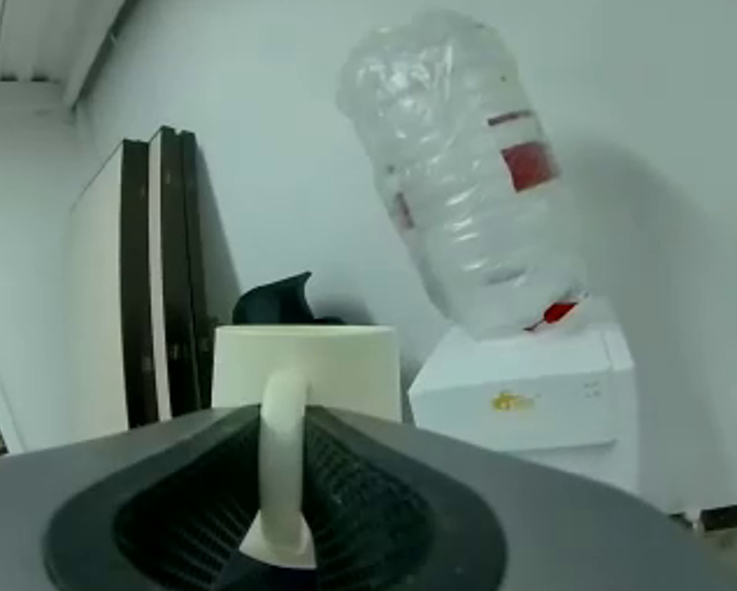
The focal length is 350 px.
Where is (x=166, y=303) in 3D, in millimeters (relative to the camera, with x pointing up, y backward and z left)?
(-45, -1071, 682)

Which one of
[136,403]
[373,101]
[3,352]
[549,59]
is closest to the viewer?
[373,101]

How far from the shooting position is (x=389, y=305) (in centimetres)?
103.3

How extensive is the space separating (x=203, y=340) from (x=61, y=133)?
2.054 meters

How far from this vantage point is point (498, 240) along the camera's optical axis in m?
0.455

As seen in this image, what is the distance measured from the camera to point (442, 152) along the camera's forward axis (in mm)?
444

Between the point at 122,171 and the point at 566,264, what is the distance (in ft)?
4.557

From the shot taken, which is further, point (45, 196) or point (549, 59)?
point (45, 196)

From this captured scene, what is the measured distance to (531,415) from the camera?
433 mm

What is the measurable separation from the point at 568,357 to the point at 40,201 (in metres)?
2.692

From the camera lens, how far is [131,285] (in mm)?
1055

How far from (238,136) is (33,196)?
1.717m

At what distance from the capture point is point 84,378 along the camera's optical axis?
4.114 feet

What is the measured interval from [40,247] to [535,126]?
254.4 cm

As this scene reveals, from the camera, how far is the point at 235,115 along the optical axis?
1107 millimetres

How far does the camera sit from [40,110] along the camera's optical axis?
154.0 cm

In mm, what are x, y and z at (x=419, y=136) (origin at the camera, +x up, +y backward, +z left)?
(213, -451, -76)

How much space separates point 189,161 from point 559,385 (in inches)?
54.92

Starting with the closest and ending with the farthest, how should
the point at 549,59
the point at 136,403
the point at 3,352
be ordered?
the point at 549,59, the point at 136,403, the point at 3,352

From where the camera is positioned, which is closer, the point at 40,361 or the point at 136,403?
the point at 136,403

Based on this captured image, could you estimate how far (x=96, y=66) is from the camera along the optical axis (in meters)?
1.551

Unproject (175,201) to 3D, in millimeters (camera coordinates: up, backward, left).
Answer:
(344, -1145, 717)

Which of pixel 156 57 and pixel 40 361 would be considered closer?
pixel 156 57
